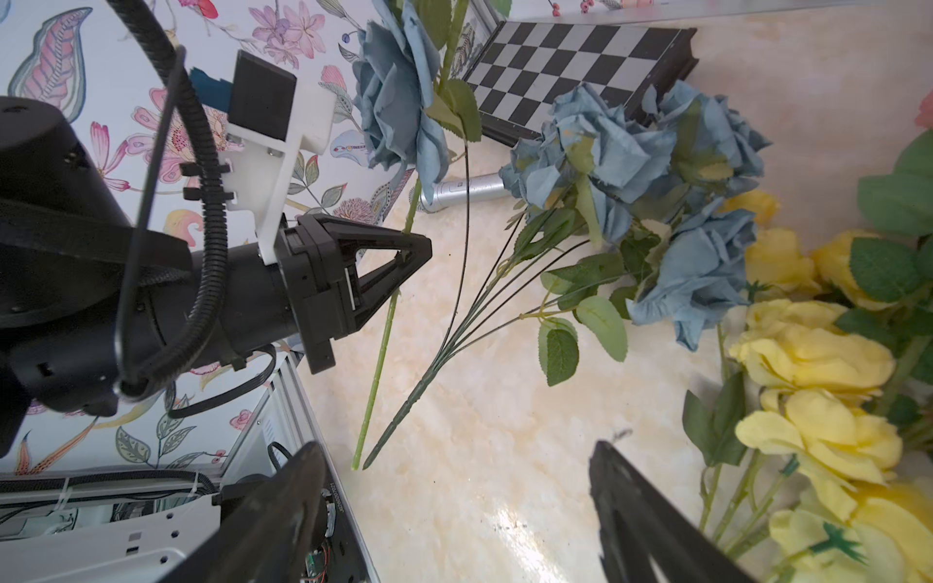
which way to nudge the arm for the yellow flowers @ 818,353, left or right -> right
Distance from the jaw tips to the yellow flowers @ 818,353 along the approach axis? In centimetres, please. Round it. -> 8 centimetres
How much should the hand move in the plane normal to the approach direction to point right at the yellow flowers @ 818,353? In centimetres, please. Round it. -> 19 centimetres right, then 2 centimetres down
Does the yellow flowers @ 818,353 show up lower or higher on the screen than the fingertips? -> higher
